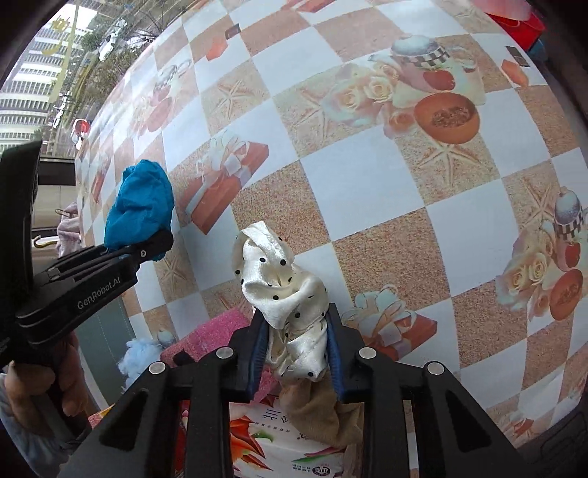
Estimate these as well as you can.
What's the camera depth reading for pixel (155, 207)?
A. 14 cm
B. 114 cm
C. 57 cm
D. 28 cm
A
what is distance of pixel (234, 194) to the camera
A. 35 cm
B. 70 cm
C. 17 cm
C
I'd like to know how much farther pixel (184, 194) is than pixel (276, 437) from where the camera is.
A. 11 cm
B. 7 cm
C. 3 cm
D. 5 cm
B
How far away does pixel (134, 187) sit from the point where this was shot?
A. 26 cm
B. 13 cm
B
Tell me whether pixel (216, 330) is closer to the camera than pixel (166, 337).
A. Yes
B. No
A
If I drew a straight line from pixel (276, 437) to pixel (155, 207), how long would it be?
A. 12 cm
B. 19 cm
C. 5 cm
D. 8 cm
B
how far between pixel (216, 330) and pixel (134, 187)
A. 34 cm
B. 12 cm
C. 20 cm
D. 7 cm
B
